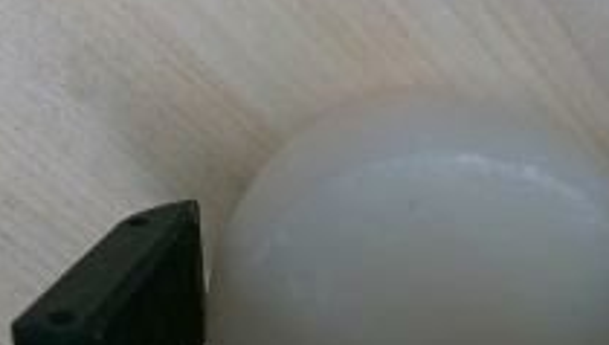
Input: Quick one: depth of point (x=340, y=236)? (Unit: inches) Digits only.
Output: 2.9
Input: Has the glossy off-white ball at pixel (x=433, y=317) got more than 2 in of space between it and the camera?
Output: yes
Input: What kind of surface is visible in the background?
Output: It is a light surface with a wood-grain look.
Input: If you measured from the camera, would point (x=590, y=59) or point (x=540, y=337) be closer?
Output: point (x=540, y=337)
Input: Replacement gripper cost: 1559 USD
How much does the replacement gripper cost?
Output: 1559 USD
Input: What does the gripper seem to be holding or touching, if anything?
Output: A dark gripper finger is right beside a smooth, rounded, whitish object and seems to be touching it.
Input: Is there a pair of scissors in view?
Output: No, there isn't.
